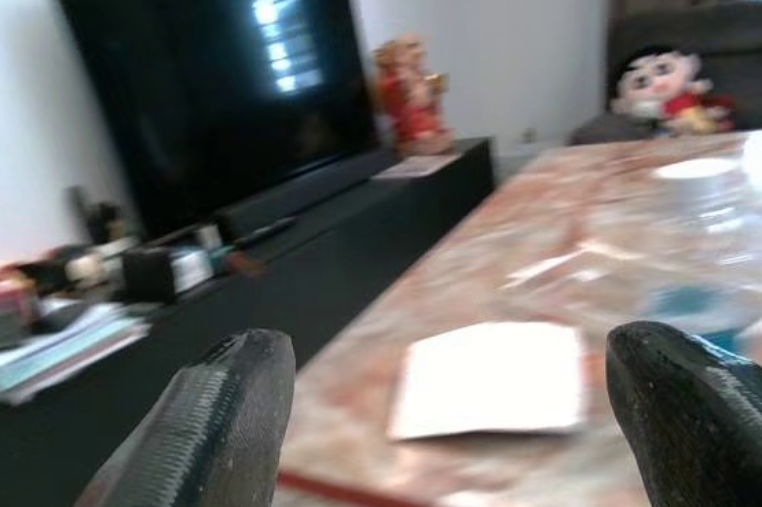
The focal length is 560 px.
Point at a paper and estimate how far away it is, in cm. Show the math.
Pixel: (495, 375)
Edges: (398, 383), (585, 375)
Apparent span = √((585 − 398)² + (383 − 375)²) = 187 px
Real span ≈ 12.1 cm
Distance from the camera = focal length × real span ÷ apparent span = 560 × 12.1 ÷ 187 = 36.2 cm
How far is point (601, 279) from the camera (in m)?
0.479
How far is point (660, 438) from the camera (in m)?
0.082
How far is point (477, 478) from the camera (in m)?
0.296
